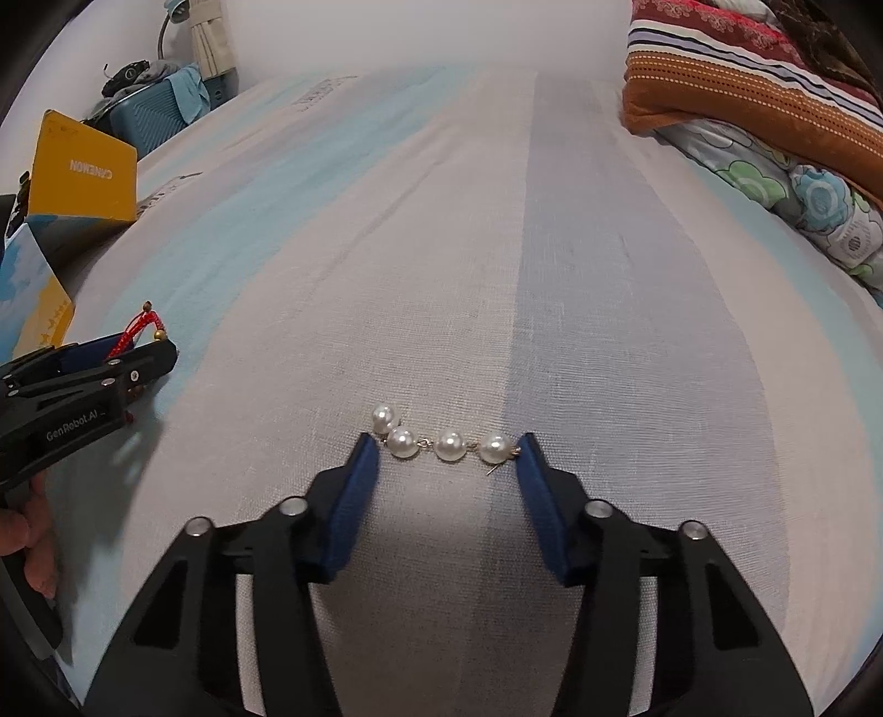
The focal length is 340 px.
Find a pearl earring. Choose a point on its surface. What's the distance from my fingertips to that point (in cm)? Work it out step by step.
Where the fingertips would meet: pixel (454, 452), depth ≈ 12.9 cm
Pearl earring: pixel (495, 449), depth ≈ 11.4 cm
Ahead = object depth − fingertip depth = 11.4 − 12.9 = -1.5 cm
Right of the fingertips ≈ 1.4 cm
Down from the fingertips ≈ -0.5 cm
Total distance = √(ahead² + right² + down²) = √((-1.5)² + 1.4² + (-0.5)²) = 2.1 cm
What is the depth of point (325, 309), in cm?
15.8
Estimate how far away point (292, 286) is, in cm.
17.0
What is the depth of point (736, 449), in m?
0.11
